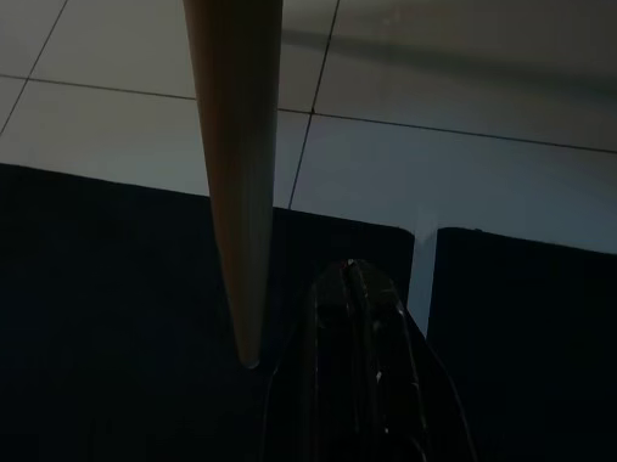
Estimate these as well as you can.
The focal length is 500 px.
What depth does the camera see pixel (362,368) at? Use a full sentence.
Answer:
Along the camera's viewing axis, pixel (362,368) is 7.4cm out.
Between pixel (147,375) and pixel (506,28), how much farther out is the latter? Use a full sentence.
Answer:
Along the optical axis, pixel (506,28) lies beyond pixel (147,375) by 15.3cm.
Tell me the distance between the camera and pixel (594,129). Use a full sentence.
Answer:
The camera is separated from pixel (594,129) by 82.7cm.
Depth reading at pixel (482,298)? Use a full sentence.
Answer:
From where the picture was taken, pixel (482,298) is about 72.8cm away.
